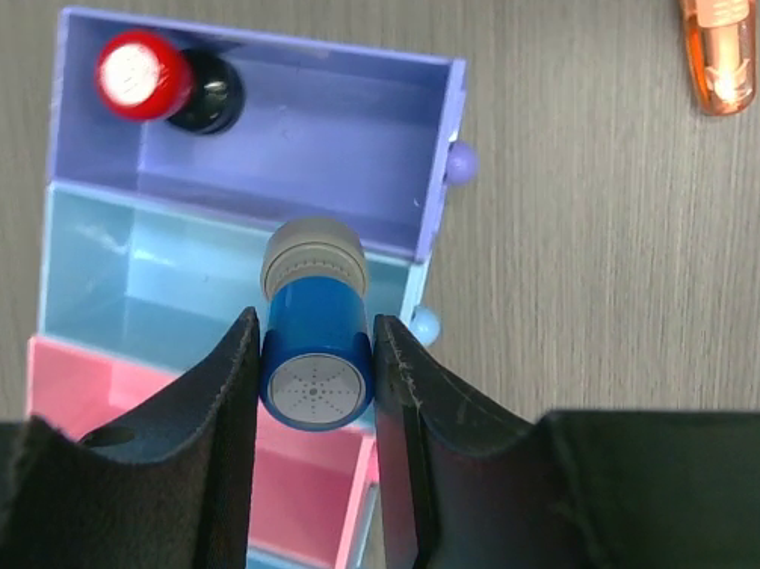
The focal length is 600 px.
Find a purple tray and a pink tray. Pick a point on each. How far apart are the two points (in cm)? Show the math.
Purple tray: pixel (343, 133), depth ≈ 29.5 cm
Pink tray: pixel (313, 476), depth ≈ 31.9 cm
Difference in the image plane ≈ 18.0 cm
Depth difference = 31.9 - 29.5 = 2.4 cm
Straight-line distance = √(difference in the image plane² + depth difference²) = √(18.0² + 2.4²) = 18.2 cm
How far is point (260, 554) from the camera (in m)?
0.271
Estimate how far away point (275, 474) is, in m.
0.319
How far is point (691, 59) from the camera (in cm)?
25.3
